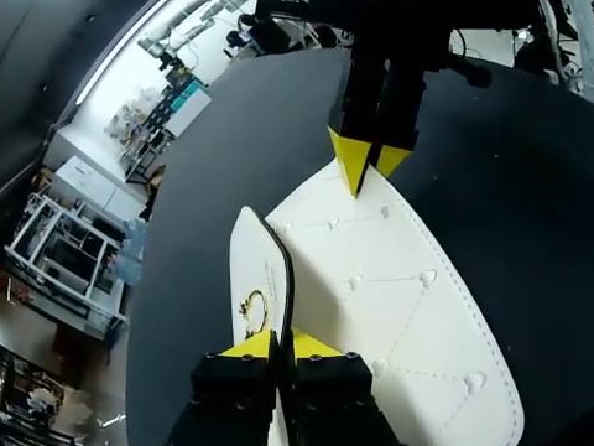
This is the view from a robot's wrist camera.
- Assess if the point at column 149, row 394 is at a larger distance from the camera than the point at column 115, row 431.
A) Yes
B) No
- B
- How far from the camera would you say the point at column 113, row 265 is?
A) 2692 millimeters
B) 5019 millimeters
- A
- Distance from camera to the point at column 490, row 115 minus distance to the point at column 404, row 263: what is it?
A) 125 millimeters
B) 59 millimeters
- B
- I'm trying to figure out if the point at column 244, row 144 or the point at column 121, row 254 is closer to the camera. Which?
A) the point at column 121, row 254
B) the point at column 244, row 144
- B
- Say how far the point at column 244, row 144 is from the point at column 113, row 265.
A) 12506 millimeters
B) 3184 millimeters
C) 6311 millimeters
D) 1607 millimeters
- B
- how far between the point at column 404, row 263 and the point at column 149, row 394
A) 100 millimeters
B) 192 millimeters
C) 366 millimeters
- C
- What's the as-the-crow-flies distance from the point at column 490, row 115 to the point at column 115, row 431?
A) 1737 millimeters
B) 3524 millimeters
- B
